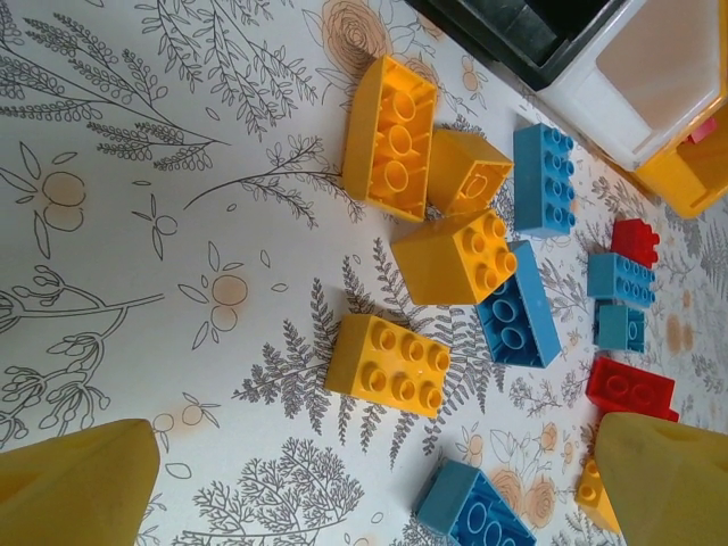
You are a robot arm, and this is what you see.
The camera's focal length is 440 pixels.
[INFO] left or right the floral-print table cover located at (190, 250): left
[INFO] the blue rectangular brick located at (620, 324) fingertip range: 277 mm
[INFO] left or right the blue lego located at (516, 321): right
[INFO] gripper line to the floral-print table cover located at (190, 250), vertical (wrist cam): up: 13 mm
